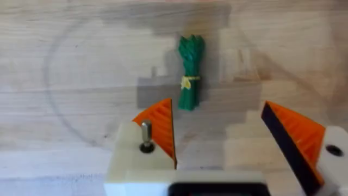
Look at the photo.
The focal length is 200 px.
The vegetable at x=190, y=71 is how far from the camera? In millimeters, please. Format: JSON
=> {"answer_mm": 260}
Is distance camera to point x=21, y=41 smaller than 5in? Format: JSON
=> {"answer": false}
